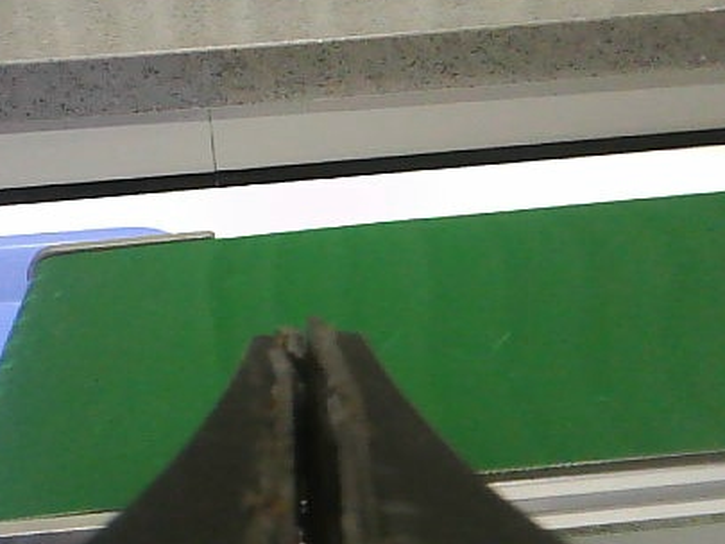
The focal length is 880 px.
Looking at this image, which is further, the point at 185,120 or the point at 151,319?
the point at 185,120

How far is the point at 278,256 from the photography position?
359 mm

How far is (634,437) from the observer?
0.883ft

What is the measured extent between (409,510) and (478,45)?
0.492m

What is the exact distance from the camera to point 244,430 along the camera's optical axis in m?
0.088

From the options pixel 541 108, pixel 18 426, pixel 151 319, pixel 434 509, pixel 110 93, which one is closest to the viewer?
pixel 434 509

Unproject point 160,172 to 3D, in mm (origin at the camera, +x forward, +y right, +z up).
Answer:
(565, -133, 65)

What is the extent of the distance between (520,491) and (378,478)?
0.191m

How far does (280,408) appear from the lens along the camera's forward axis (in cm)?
9.4

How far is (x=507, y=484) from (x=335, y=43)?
334mm

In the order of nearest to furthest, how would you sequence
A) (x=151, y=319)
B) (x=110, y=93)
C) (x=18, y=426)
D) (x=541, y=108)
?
1. (x=18, y=426)
2. (x=151, y=319)
3. (x=110, y=93)
4. (x=541, y=108)

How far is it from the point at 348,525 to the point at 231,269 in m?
0.282

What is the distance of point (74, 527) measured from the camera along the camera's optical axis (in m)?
0.243

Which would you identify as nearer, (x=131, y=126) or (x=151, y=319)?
(x=151, y=319)

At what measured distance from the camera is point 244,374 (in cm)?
10.3

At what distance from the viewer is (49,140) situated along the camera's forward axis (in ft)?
1.775

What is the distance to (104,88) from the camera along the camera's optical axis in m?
0.521

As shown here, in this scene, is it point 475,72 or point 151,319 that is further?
point 475,72

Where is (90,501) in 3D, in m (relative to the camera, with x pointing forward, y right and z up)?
(0.253, -0.077, -0.065)

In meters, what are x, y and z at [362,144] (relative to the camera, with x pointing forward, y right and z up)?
(0.572, 0.000, 0.084)

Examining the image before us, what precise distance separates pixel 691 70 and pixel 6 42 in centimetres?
43.8

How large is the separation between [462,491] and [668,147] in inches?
22.40

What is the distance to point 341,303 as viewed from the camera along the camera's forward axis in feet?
1.086
